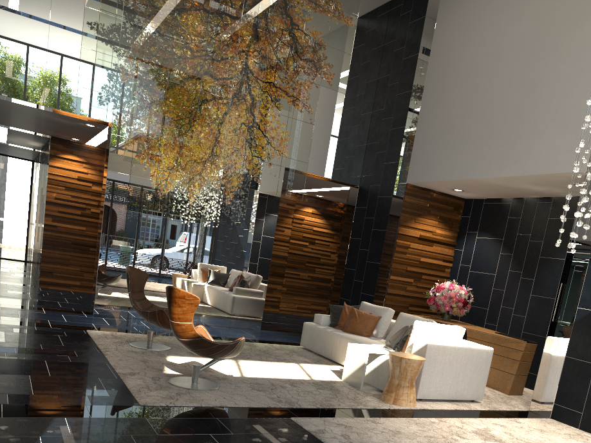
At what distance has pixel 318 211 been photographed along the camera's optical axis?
13.5m

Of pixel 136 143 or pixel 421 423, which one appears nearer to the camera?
pixel 421 423

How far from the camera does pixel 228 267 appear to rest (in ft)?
30.8

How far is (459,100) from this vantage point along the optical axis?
8600 millimetres

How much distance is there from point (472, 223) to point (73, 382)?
713cm

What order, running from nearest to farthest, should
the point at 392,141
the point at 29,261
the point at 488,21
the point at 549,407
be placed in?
the point at 549,407 < the point at 488,21 < the point at 392,141 < the point at 29,261

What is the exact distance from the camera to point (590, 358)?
5806 mm

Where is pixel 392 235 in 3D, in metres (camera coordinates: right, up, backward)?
(1.60, -0.23, -9.37)

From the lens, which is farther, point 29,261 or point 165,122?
point 29,261

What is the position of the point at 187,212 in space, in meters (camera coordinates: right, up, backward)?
(-1.52, 0.11, -8.13)

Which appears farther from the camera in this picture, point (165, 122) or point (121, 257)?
point (121, 257)

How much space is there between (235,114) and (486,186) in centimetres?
375

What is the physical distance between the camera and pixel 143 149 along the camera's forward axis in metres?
7.87

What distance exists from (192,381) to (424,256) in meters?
5.54

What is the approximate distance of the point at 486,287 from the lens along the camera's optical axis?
9.01 meters

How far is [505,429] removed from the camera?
517 centimetres

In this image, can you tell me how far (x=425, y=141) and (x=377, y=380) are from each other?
14.3ft

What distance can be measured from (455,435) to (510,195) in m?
5.05

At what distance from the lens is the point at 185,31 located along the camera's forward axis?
8.13m

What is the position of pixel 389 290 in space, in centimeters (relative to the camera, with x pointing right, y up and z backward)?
(156, -113, -920)

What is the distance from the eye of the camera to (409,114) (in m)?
9.63

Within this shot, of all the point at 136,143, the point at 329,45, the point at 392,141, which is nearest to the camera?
the point at 136,143

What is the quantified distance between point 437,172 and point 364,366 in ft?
12.4
